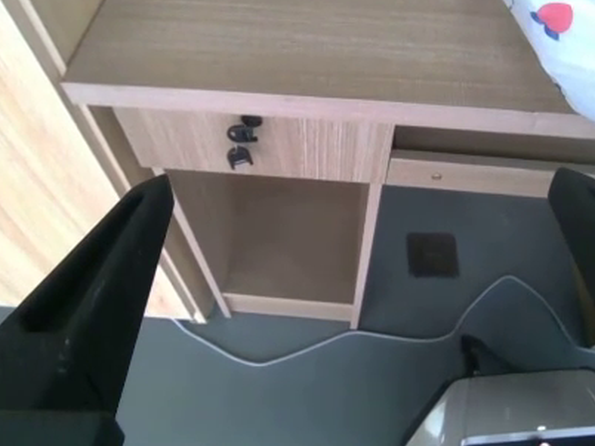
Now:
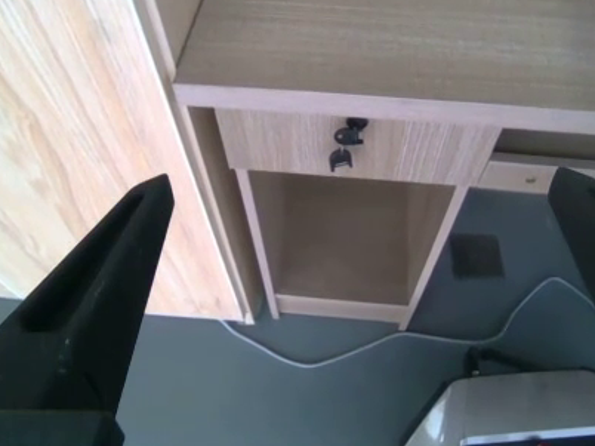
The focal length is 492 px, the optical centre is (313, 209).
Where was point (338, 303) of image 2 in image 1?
[285, 301]
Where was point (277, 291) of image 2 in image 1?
[224, 290]
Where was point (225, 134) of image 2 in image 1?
[129, 132]
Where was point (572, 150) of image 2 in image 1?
[471, 147]
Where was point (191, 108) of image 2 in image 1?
[91, 107]
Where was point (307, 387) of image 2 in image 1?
[256, 386]
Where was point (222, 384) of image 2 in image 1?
[172, 383]
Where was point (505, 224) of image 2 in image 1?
[462, 223]
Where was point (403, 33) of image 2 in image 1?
[297, 31]
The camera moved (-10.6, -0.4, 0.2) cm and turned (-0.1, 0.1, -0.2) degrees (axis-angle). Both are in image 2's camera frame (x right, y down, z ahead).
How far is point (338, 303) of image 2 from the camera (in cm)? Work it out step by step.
Match in image 1: (285, 301)
Lens distortion: small
Without the rotation = (285, 301) rotated by (0.1, -0.1, 0.2) degrees = (284, 300)
Parallax in x = 284 - 338 = -54 px
Pixels from centre = 284 - 313 = -29 px
Depth = (focal length × move right - pixels from centre × move ahead) / parallax = (492 × (-10.6) - (-29) × 0.2) / (-54) = (-5215.2 - (-5.8)) / (-54) = -5209.4 / (-54) = 96.5 cm
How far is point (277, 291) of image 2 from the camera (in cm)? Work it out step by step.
Match in image 1: (224, 290)
Lens distortion: small
Without the rotation = (224, 290) rotated by (0.1, -0.1, 0.2) degrees = (223, 289)
Parallax in x = 223 - 277 = -54 px
Pixels from centre = 223 - 313 = -90 px
Depth = (focal length × move right - pixels from centre × move ahead) / parallax = (492 × (-10.6) - (-90) × 0.2) / (-54) = (-5215.2 - (-18)) / (-54) = -5197.2 / (-54) = 96.2 cm
